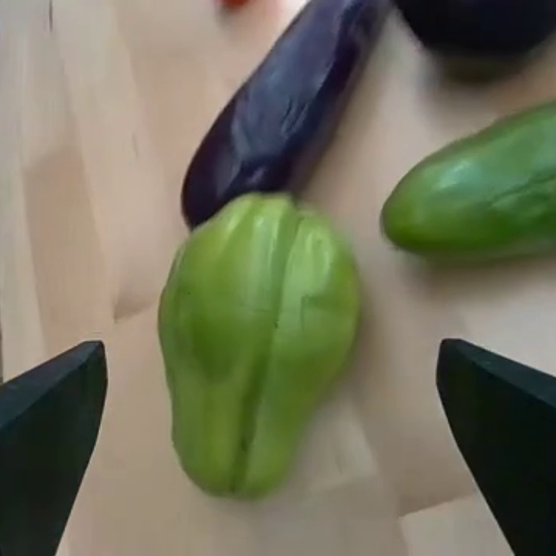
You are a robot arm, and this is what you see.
The breadth of the green pepper is about 6.7 centimeters.
Physically, the green pepper is about 9.6 centimeters in length.
